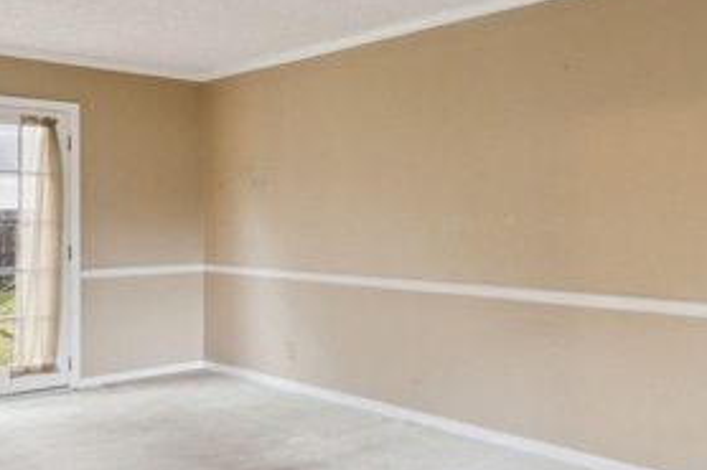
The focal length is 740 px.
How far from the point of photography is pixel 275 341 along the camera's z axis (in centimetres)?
623

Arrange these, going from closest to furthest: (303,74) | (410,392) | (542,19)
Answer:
(542,19), (410,392), (303,74)

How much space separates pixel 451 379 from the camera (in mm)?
4647

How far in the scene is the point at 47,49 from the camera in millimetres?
6194

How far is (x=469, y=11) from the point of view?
451cm

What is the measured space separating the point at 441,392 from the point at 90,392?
2986 millimetres

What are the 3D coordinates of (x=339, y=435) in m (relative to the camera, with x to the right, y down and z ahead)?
(-0.06, 1.25, 4.71)

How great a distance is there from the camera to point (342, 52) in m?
5.55

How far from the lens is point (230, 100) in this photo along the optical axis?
6743mm

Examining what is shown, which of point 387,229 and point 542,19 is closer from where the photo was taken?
point 542,19

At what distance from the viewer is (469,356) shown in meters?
4.53

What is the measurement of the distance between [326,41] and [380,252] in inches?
62.6

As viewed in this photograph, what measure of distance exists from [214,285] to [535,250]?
3.62m

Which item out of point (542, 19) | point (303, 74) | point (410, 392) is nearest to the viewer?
point (542, 19)

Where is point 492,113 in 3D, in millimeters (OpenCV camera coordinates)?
(836, -725, 4371)

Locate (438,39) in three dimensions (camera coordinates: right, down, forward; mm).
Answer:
(564, -1233, 4744)

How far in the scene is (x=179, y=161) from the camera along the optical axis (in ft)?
23.0

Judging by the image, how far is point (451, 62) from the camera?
464 centimetres

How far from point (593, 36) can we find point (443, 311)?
6.28ft

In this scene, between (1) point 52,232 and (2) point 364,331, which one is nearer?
(2) point 364,331

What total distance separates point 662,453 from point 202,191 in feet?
15.8

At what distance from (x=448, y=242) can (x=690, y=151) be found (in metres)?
1.73

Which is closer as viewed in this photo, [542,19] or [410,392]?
[542,19]
